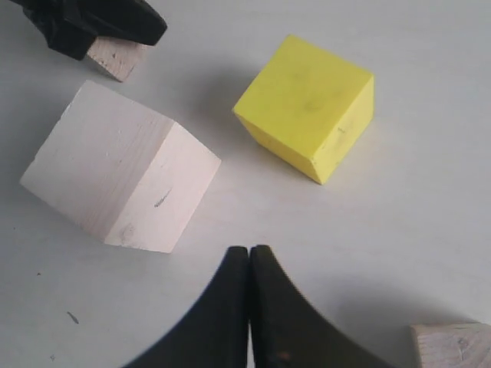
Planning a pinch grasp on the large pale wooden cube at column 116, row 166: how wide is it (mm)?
110mm
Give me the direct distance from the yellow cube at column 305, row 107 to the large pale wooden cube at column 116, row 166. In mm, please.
115mm
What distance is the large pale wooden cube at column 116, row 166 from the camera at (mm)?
223mm
